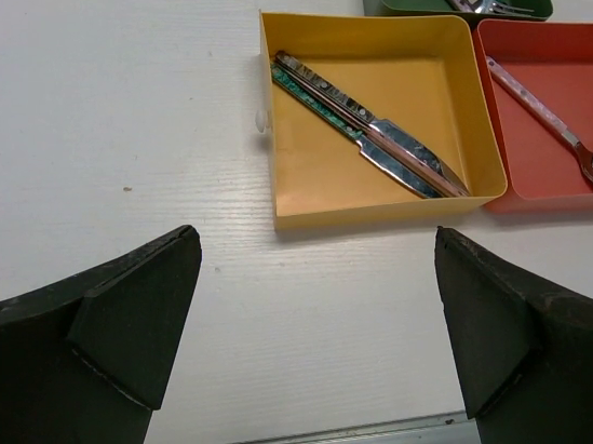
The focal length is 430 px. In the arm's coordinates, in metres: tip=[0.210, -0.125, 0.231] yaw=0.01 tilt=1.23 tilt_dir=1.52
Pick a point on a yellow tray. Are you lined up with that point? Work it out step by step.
Yellow tray: at (407, 68)
Where the gripper would land, going straight down: (276, 294)
Error right in the picture ≈ 0.124 m
Error up in the picture ≈ 0.233 m
Picture right, in the arm's axes = (cos(yaw), sin(yaw)) = (cos(0.01), sin(0.01)) = (1.000, 0.010)
Picture up, in the arm's axes = (-sin(yaw), cos(yaw)) = (-0.010, 1.000)
Move = error right · picture right + error up · picture up = 0.124 · (1.000, 0.010) + 0.233 · (-0.010, 1.000) = (0.122, 0.234) m
Target = tip + move = (0.210, -0.125) + (0.122, 0.234) = (0.332, 0.109) m
Length of the move = √(0.122² + 0.234²) = 0.264 m
Lined up (within 0.02 m)? 0.264 ≥ 0.02, so no
